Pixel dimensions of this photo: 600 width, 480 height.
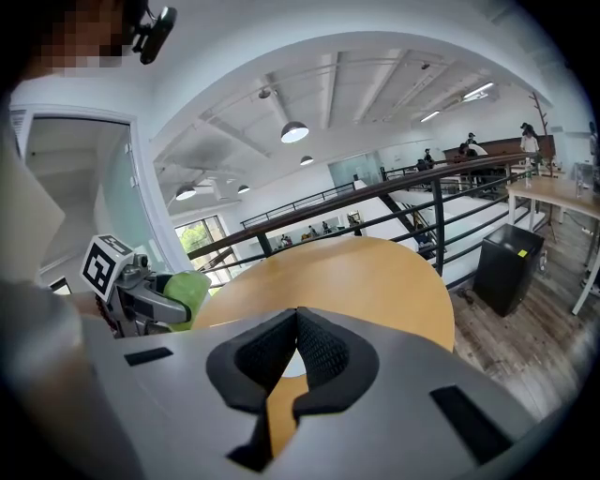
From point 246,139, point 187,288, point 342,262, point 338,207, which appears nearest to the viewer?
point 187,288

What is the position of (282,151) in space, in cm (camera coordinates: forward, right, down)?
(600.7, -77.9, -390.0)

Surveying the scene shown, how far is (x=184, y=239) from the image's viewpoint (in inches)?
196.76

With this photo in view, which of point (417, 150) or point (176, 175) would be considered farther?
point (417, 150)

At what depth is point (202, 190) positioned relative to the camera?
3541 mm

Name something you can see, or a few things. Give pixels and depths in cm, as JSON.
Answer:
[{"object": "cabbage", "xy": [187, 292], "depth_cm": 15.6}]

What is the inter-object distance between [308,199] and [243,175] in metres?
3.475

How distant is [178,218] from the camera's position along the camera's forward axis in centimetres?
399.7

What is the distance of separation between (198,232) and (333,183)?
6762mm

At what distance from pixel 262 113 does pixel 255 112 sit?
0.219m

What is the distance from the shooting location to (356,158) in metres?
6.378

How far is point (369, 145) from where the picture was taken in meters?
5.868

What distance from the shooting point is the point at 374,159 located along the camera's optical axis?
635.8 centimetres

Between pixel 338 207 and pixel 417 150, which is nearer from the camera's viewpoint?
pixel 338 207

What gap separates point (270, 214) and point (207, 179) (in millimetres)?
3781

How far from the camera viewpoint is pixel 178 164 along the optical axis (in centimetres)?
316.6

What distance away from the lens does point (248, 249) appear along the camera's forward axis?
6.736m

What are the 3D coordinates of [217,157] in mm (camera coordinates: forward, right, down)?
(4218, -2914, -2761)
